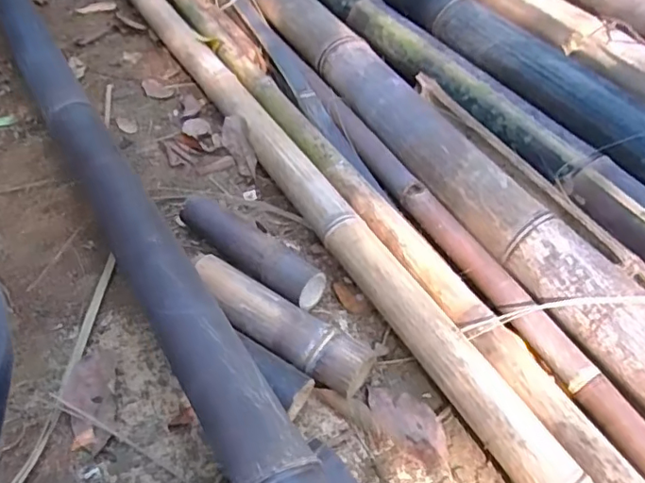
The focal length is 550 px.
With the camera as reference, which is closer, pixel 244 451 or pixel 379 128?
pixel 244 451

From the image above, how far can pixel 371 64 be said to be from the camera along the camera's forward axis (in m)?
0.972

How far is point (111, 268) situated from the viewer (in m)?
0.742

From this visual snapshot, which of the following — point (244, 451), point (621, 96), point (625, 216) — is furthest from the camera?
point (621, 96)

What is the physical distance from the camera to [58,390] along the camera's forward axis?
25.14 inches

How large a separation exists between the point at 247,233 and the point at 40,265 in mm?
303

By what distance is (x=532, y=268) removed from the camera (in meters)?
0.727

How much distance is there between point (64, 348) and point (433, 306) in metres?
0.462

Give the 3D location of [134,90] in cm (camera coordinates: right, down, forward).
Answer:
(-36.8, -29.7, 105.3)

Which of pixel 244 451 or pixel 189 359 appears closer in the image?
pixel 244 451

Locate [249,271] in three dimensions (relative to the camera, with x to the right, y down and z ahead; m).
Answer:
(-0.100, 0.041, 0.749)

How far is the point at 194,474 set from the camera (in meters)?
0.589

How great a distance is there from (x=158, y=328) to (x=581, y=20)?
3.079 ft

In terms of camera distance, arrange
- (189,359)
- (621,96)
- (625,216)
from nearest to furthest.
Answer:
(189,359) → (625,216) → (621,96)

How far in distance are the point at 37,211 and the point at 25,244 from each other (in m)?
0.065

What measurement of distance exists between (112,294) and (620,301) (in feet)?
2.020

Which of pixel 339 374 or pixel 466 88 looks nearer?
pixel 339 374

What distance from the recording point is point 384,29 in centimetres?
107.5

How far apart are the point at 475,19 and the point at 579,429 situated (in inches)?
27.39

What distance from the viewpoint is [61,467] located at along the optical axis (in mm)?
591

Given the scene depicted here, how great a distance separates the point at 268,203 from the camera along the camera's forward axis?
0.865 meters

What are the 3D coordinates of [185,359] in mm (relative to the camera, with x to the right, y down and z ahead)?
(-134, 116, 527)

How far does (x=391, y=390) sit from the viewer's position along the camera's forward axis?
678mm
